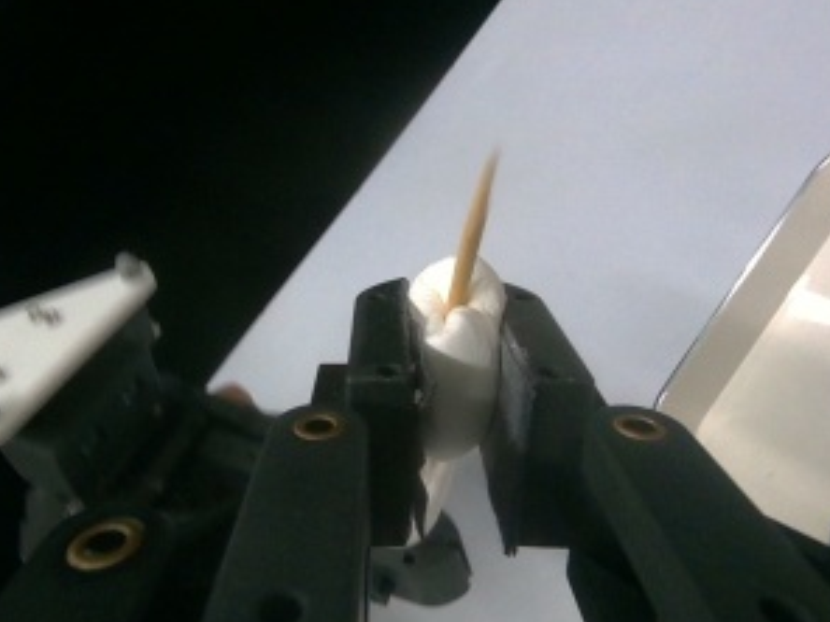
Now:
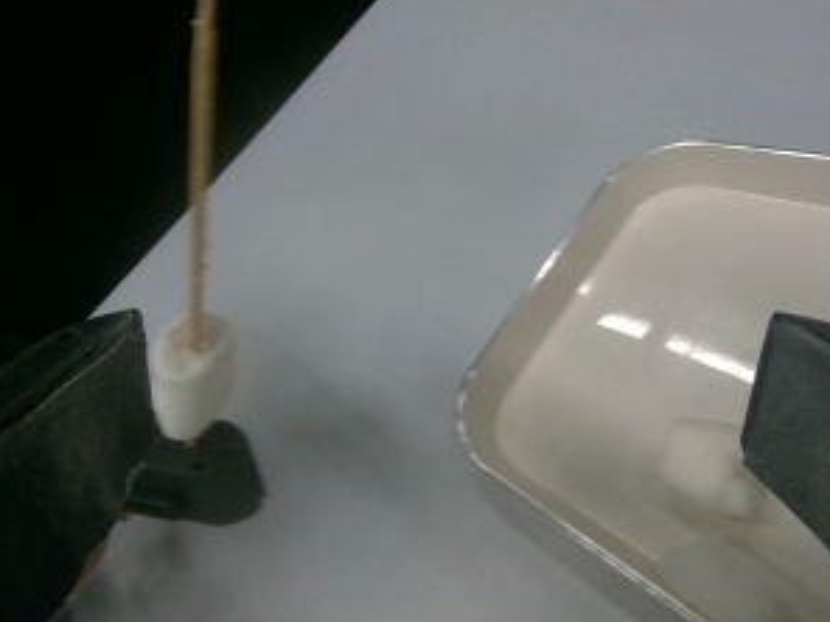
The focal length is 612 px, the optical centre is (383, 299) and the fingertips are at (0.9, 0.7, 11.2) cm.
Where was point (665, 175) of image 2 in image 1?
out of view
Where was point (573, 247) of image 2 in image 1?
[795, 231]
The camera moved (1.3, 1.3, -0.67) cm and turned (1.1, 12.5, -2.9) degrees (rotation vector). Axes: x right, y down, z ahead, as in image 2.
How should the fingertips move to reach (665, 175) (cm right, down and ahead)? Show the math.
In image 1: out of view, so can't triangulate
Depth by eye ~ 24.5 cm
Right of the camera = (x - centre x) * depth / focal length = (665 - 383) * 24.5 / 612 = 11.3 cm
Down from the camera = (y - centre y) * depth / focal length = (175 - 299) * 24.5 / 612 = -5.0 cm
From the fingertips = (right, down, depth) - fingertips = (11.3, -5.0, 24.5) - (0.9, 0.7, 11.2) = (10.4, -5.7, 13.3) cm
If I closed now, would that point be between the fingertips? no
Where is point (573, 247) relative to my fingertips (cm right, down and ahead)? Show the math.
In image 1: (795, 231)
Lens distortion: too large to triangulate
Depth by eye ~ 24.2 cm
Right of the camera = (x - centre x) * depth / focal length = (573 - 383) * 24.2 / 612 = 7.5 cm
Down from the camera = (y - centre y) * depth / focal length = (247 - 299) * 24.2 / 612 = -2.1 cm
From the fingertips = (right, down, depth) - fingertips = (7.5, -2.1, 24.2) - (0.9, 0.7, 11.2) = (6.6, -2.8, 13.0) cm
If I closed now, would that point be between the fingertips? no
